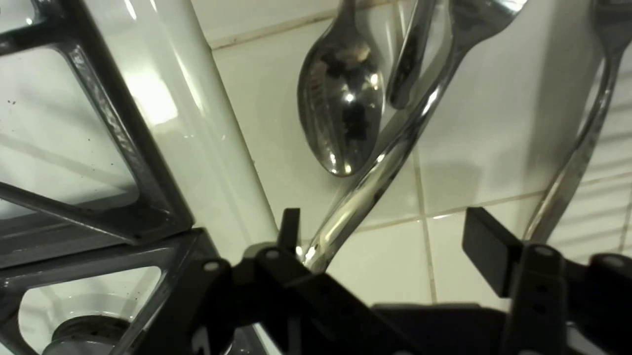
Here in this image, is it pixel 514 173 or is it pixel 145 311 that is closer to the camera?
pixel 514 173

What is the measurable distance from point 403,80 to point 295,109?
1.97 inches

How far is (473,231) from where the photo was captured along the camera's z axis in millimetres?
155

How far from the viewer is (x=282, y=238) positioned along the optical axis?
0.131m

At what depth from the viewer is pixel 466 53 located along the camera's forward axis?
0.154 metres

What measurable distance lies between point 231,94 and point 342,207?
82 millimetres

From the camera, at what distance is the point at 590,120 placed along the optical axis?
0.169 metres

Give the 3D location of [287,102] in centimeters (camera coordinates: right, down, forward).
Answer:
(-1.5, -3.6, 16.6)

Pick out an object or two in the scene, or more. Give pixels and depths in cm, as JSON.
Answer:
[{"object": "dark handle", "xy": [409, 59], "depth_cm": 15.5}, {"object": "stove", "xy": [217, 178], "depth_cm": 19.0}, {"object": "tiled counter", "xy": [484, 128], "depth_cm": 17.3}, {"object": "spoon", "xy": [340, 108], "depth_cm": 14.3}]

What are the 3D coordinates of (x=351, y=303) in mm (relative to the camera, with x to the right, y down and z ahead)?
(8, 30, 88)

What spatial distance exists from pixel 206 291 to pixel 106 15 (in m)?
0.127

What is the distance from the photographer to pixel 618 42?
0.151 meters

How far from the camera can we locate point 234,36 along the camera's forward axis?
152 mm

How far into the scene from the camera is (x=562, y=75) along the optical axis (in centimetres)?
16.1

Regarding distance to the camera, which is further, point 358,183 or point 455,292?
point 455,292

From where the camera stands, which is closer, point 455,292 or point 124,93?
point 124,93

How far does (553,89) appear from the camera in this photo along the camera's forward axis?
164 mm

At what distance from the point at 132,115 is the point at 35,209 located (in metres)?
0.065
